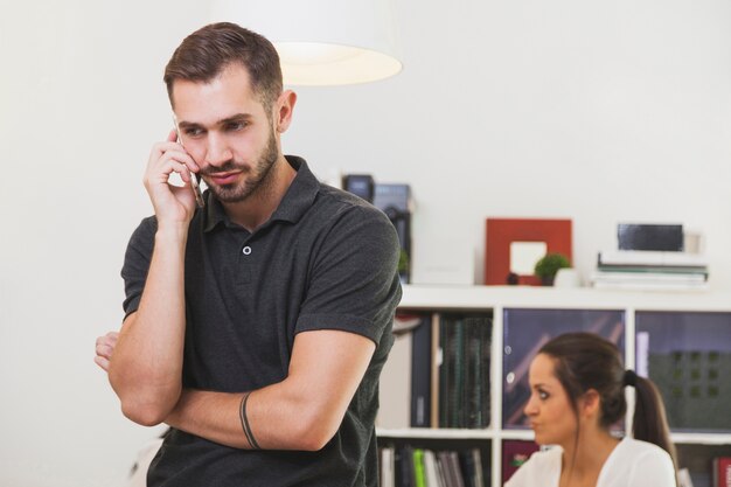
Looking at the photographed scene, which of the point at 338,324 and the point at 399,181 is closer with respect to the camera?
the point at 338,324

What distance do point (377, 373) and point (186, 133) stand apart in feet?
1.76

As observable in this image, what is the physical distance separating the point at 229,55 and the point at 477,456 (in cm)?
205

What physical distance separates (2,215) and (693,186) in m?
2.50

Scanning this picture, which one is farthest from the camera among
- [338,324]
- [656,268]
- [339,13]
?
[656,268]

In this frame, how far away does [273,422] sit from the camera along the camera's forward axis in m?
1.58

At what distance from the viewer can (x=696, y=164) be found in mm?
3666

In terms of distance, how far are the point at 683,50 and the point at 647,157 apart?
415mm

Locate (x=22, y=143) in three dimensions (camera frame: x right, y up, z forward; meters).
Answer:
(-1.24, 0.36, 3.63)

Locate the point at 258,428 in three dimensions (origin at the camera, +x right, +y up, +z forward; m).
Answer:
(-0.17, -0.29, 1.59)

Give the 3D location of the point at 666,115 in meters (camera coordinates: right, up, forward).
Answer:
(1.10, 0.47, 3.69)

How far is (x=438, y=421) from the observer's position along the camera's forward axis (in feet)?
10.9

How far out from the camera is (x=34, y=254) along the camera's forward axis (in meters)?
3.62

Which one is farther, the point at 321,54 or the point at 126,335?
the point at 321,54

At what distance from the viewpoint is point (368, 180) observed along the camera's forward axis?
342 cm

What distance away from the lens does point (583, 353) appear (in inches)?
122

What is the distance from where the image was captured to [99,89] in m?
3.70

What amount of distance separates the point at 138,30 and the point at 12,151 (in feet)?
2.09

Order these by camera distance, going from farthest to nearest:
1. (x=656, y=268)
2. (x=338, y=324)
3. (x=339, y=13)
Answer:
(x=656, y=268), (x=339, y=13), (x=338, y=324)

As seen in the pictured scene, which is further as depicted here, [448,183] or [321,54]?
[448,183]

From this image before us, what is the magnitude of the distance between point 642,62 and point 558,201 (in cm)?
60

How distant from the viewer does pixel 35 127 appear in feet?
11.9

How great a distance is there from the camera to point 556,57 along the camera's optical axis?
3711 millimetres
